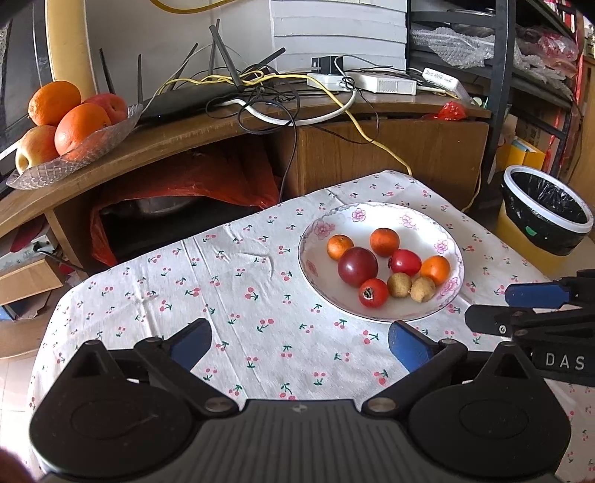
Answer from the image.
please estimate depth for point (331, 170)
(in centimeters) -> 43 cm
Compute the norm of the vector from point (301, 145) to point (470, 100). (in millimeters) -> 524 mm
